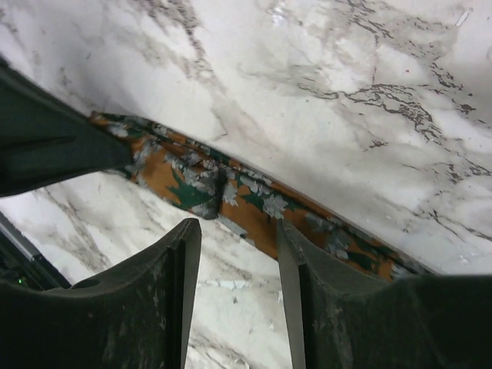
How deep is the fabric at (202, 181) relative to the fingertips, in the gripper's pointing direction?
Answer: 0.031 m
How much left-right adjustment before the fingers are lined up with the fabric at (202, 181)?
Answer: 0.020 m to the left
